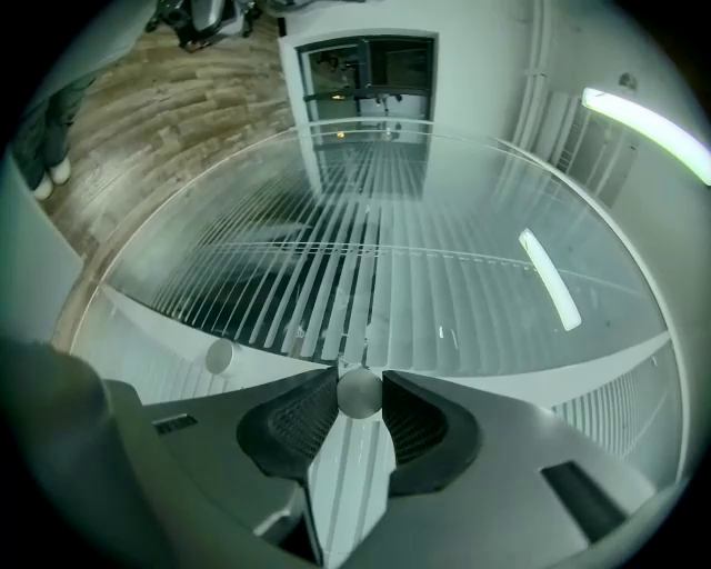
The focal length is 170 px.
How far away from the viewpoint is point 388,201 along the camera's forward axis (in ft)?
0.963

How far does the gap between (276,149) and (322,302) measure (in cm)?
94.0

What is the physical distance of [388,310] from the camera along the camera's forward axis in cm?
16.6

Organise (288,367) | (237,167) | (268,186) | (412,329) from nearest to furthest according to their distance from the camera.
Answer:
(288,367)
(412,329)
(268,186)
(237,167)

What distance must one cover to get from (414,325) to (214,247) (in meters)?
0.360

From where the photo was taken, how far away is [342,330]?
156mm

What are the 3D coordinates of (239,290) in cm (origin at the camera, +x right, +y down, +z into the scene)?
(-15.6, 0.7, 19.5)

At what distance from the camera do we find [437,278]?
0.605ft

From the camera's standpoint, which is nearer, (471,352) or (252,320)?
(471,352)

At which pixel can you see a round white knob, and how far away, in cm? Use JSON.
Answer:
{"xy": [359, 395], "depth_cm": 9.8}

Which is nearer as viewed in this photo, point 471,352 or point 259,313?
point 471,352

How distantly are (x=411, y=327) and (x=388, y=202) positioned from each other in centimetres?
23.8

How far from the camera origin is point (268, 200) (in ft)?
1.121

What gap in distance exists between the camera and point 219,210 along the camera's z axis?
34.9cm

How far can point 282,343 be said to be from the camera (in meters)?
0.149

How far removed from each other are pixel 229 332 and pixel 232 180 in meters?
0.632

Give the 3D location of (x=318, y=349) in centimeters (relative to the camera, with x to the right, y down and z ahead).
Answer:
(-3.6, 5.9, 14.4)

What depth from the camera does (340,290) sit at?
0.184 m
